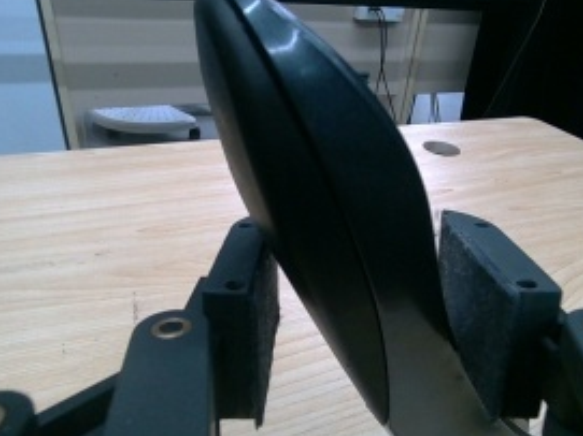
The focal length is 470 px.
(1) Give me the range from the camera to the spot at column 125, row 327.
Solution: 30.8 cm
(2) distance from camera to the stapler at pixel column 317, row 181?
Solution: 6.5 cm
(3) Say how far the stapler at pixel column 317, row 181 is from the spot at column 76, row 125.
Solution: 154.4 cm
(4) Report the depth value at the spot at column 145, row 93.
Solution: 148.9 cm
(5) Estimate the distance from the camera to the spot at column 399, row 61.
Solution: 166.4 cm
